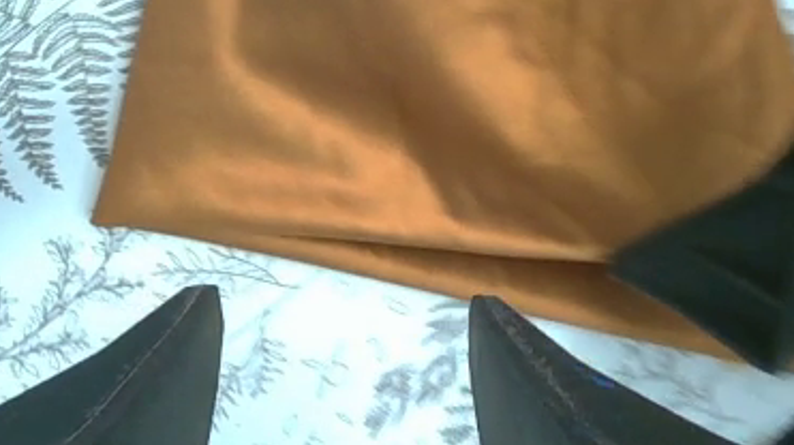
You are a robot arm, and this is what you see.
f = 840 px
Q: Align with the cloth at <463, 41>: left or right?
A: Right, I think.
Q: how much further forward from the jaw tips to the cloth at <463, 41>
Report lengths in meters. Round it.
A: 0.17 meters more.
